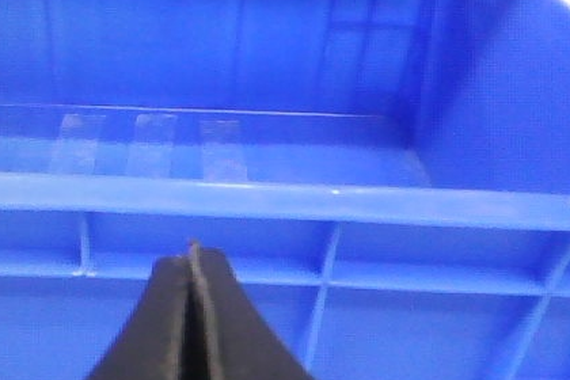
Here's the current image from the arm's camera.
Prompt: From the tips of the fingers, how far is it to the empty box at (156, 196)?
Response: 5.1 centimeters.

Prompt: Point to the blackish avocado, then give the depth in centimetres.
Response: Not found.

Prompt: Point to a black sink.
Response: Can't see any black sink.

